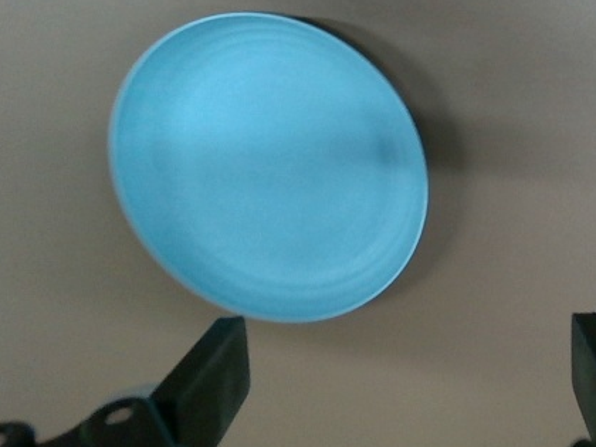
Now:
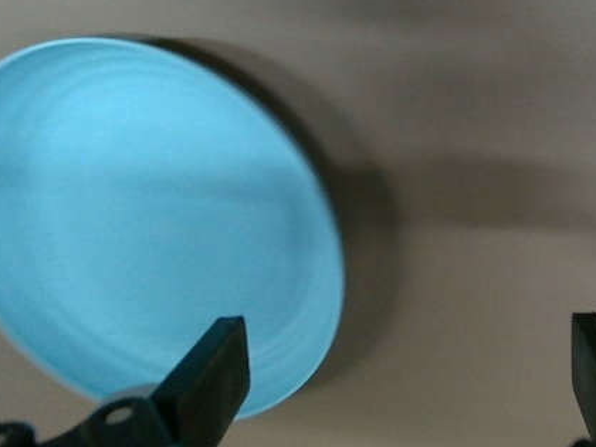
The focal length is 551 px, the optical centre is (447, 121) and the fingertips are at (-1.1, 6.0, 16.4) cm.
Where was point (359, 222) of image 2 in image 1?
[437, 161]
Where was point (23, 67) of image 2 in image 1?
[188, 34]
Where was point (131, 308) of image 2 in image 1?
[241, 231]
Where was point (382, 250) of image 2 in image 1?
[452, 184]
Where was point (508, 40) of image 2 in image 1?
[558, 33]
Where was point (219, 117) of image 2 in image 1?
[335, 76]
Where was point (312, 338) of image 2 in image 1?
[392, 254]
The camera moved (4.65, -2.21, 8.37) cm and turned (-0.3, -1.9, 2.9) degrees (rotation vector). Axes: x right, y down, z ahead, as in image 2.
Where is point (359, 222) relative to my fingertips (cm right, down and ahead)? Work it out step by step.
Match in image 1: (437, 161)
Lens distortion: small
Without the rotation = (437, 161) rotated by (0.3, 1.9, -2.9) degrees = (457, 158)
Shift in x = 457 − 359 = 98 px
Pixels from centre = 457 − 447 = 10 px
Depth = (focal length × move right − pixels from centre × move ahead) ÷ shift = (551 × 4.65 − 10 × 8.37) ÷ 98 = (2562.15 − 83.7) ÷ 98 = 2478.45 ÷ 98 = 25.3 cm
Right of the camera = (x − centre x) × depth ÷ focal length = (359 − 447) × 25.3 ÷ 551 = -4.0 cm
Down from the camera = (y − centre y) × depth ÷ focal length = (222 − 121) × 25.3 ÷ 551 = 4.6 cm
From the fingertips = (right, down, depth) − fingertips = (-4.0, 4.6, 25.3) − (-1.1, 6.0, 16.4) = (-2.9, -1.4, 8.9) cm
Between the fingers? no
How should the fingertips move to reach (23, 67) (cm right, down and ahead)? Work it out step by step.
Match in image 1: (188, 34)
Lens distortion: small
Without the rotation = (188, 34) rotated by (0.3, 1.9, -2.9) degrees = (206, 45)
Shift in x = 206 − 23 = 183 px
Pixels from centre = 206 − 447 = -241 px
Depth = (focal length × move right − pixels from centre × move ahead) ÷ shift = (551 × 4.65 − (-241) × 8.37) ÷ 183 = (2562.15 − (-2017.17)) ÷ 183 = 4579.32 ÷ 183 = 25.0 cm
Right of the camera ≈ -19.5 cm
Down from the camera ≈ -2.5 cm
From the fingertips = (right, down, depth) − fingertips = (-19.5, -2.5, 25.0) − (-1.1, 6.0, 16.4) = (-18.4, -8.5, 8.6) cm
Between the fingers? no
